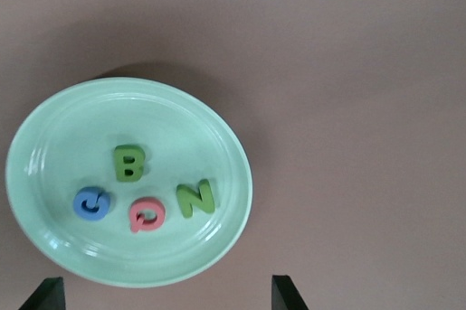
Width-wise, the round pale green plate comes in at 194 millimetres.
